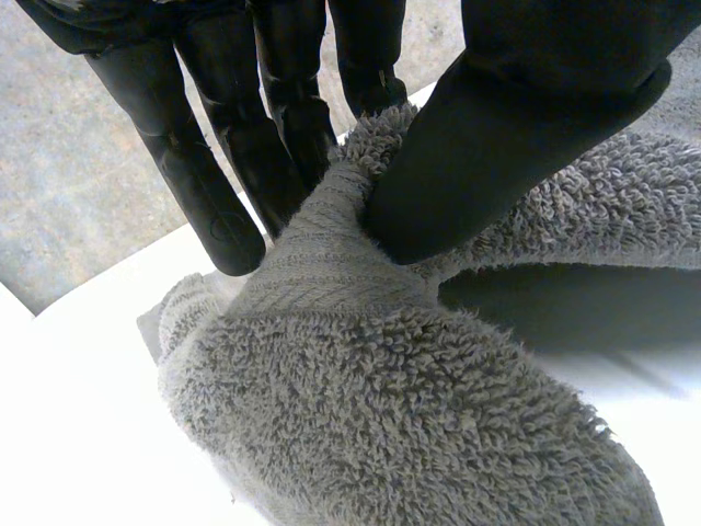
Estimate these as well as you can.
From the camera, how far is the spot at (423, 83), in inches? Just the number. 29.3
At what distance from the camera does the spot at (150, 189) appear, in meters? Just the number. 0.651
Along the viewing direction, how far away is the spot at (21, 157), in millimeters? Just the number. 584
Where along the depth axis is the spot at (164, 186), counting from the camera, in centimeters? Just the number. 65.7
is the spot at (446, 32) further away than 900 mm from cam No
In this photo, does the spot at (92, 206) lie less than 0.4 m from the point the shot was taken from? No
